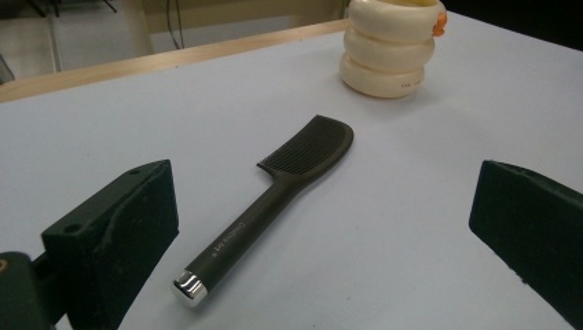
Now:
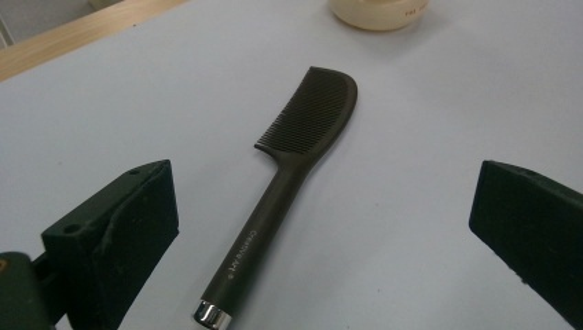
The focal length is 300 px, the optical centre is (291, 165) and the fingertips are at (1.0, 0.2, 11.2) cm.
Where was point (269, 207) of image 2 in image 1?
[260, 208]
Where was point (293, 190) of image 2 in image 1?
[284, 200]
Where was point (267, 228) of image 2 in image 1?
[255, 224]
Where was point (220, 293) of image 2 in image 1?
[202, 267]
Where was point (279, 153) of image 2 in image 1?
[277, 172]
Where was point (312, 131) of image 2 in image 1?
[308, 160]
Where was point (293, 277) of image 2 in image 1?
[271, 273]
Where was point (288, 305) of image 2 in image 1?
[261, 297]
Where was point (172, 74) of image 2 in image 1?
[199, 105]
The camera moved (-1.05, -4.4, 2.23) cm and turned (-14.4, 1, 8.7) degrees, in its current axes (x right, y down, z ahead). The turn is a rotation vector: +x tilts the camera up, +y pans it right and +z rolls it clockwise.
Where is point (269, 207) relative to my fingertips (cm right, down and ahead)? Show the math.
In image 1: (260, 208)
Lens distortion: small
Without the rotation = (260, 208) rotated by (14.4, -1, -8.7) degrees = (256, 137)
Parallax in y = 137 - 207 = -70 px
Pixels from centre = 137 - 165 = -28 px
Depth = (focal length * move down - pixels from centre * move ahead) / parallax = (300 * (-4.4) - (-28) * 2.23) / (-70) = (-1320 - (-62.44)) / (-70) = -1257.56 / (-70) = 18.0 cm
Right of the camera = (x - centre x) * depth / focal length = (269 - 291) * 18.0 / 300 = -1.3 cm
Down from the camera = (y - centre y) * depth / focal length = (207 - 165) * 18.0 / 300 = 2.5 cm
From the fingertips = (right, down, depth) - fingertips = (-1.3, 2.5, 18.0) - (1.0, 0.2, 11.2) = (-2.3, 2.3, 6.8) cm
Would closing now pinch that exact spot? no
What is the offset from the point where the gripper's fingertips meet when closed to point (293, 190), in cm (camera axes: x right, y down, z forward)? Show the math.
In image 1: (284, 200)
Lens distortion: small
Without the rotation = (284, 200) rotated by (14.4, -1, -8.7) degrees = (278, 126)
Parallax in y = 126 - 190 = -64 px
Pixels from centre = 126 - 165 = -39 px
Depth = (focal length * move down - pixels from centre * move ahead) / parallax = (300 * (-4.4) - (-39) * 2.23) / (-64) = (-1320 - (-86.97)) / (-64) = -1233.03 / (-64) = 19.3 cm
Right of the camera = (x - centre x) * depth / focal length = (293 - 291) * 19.3 / 300 = 0.1 cm
Down from the camera = (y - centre y) * depth / focal length = (190 - 165) * 19.3 / 300 = 1.6 cm
From the fingertips = (right, down, depth) - fingertips = (0.1, 1.6, 19.3) - (1.0, 0.2, 11.2) = (-0.9, 1.4, 8.1) cm
Would closing now pinch that exact spot? no
